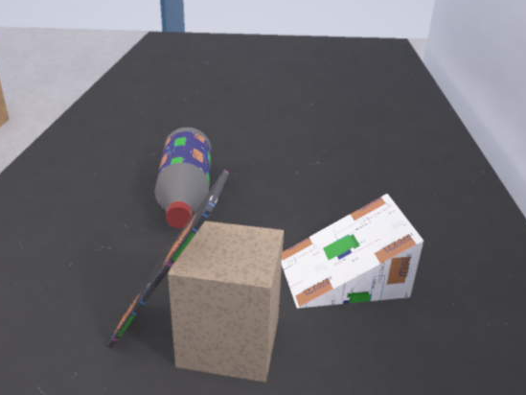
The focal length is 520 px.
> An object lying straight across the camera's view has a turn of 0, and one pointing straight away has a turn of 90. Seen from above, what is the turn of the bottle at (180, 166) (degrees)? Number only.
86
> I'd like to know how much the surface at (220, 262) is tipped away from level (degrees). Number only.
0
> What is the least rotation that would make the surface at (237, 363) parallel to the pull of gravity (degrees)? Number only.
0
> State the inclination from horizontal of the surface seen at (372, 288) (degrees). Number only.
90
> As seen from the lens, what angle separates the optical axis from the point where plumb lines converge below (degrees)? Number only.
59
